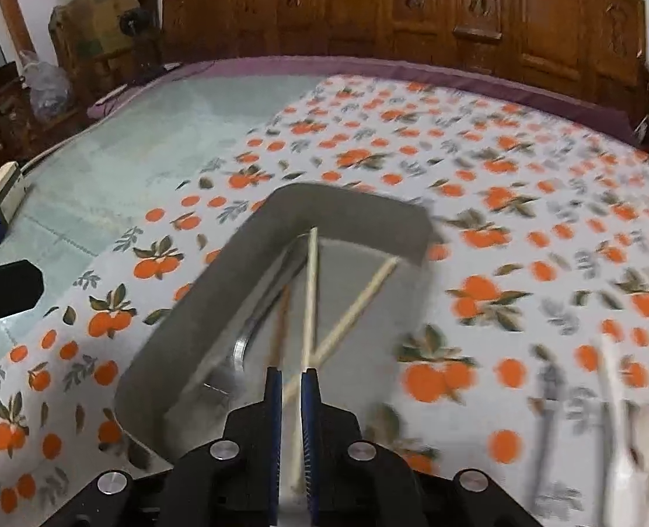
| pixel (227, 373) depth from viewpoint (mm) | 216 |
| pixel (347, 97) depth from viewpoint (mm) | 534 |
| lens-to-pixel (436, 267) distance (mm) | 268 |
| estimated depth of pixel (238, 74) (mm) | 1144 |
| pixel (121, 190) depth from viewpoint (mm) | 420 |
| farther from lens, pixel (212, 154) or pixel (375, 438) | pixel (212, 154) |
